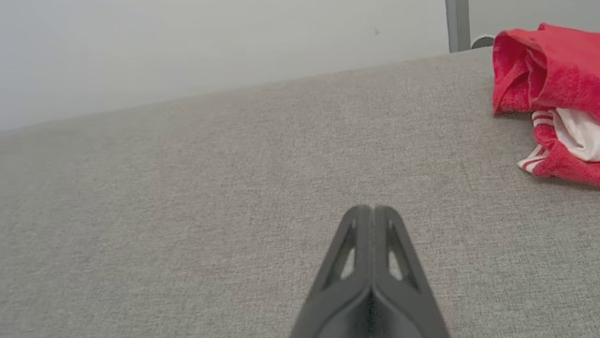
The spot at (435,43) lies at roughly 64.0 cm from the camera.
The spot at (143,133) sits 42.2 cm from the camera.
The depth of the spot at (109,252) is 30.0 cm.
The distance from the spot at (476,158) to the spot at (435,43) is 40.9 cm.
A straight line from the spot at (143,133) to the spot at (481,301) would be 32.0 cm long.
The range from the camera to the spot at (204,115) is 42.0 cm.
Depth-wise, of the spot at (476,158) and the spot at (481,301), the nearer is the spot at (481,301).
